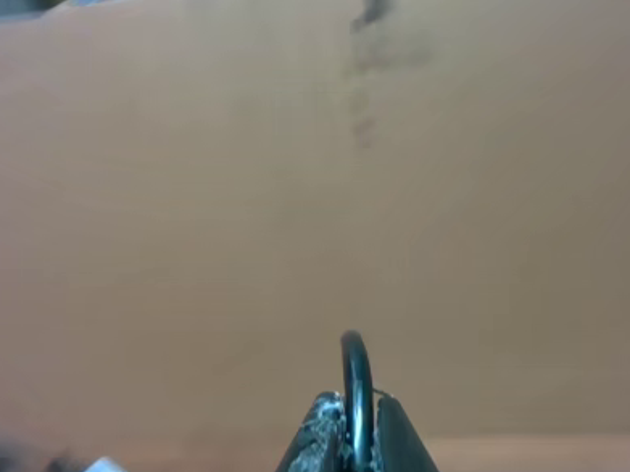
How much distance separates the camera from the surface at (490,314)? No need to be exact. Reply in plain English.
About 749mm.
So how far away from us is the surface at (614,398) in this picture? No need to be exact. Reply in plain English.
759mm from the camera.
Tell me the distance between the camera and the surface at (376,459). No need to be exact. Reply in plain English.
Looks like 68mm.
Judging by depth only, is the surface at (120,463) nearer to the viewer than the surface at (545,160)? (yes/no)
no
Need the closer of the surface at (339,450) and the surface at (315,81) to the camera. Reply in plain English.
Closer: the surface at (339,450)
